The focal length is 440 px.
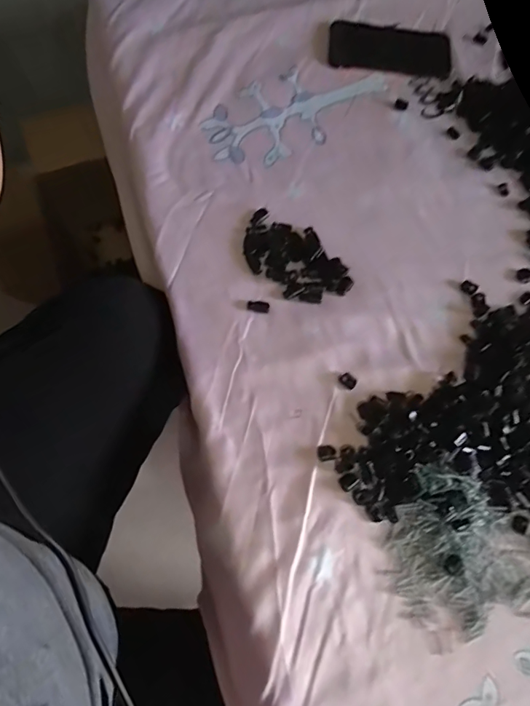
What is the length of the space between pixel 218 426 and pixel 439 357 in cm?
21.7

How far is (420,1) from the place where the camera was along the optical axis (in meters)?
0.57

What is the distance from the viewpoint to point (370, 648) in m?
0.34

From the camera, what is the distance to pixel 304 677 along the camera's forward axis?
1.076ft

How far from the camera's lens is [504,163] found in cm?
49.5

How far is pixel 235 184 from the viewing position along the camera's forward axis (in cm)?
47.2

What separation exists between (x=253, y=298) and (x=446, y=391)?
197mm

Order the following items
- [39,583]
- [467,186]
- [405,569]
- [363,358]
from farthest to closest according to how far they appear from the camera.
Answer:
[467,186] > [363,358] > [405,569] > [39,583]

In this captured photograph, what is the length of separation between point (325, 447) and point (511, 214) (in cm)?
32.8

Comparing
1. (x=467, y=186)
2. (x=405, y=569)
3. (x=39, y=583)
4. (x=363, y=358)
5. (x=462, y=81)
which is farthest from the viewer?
(x=462, y=81)

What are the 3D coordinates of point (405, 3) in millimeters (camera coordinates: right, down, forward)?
(181, -452, 573)

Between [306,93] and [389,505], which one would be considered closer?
[389,505]

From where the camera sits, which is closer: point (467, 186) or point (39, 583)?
point (39, 583)

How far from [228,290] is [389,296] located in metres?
0.16

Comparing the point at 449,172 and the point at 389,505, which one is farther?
the point at 449,172

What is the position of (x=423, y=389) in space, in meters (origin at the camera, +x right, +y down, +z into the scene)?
(0.145, 0.033, 0.406)

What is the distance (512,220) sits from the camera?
1.556ft

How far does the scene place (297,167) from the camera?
0.48 metres

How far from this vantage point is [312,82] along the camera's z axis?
0.52m

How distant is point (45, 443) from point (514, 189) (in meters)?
0.54

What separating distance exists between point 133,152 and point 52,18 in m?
0.60

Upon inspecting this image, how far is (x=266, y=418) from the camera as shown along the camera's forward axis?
0.39 metres

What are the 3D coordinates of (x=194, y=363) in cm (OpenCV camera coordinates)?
(-6.5, 1.0, 40.9)
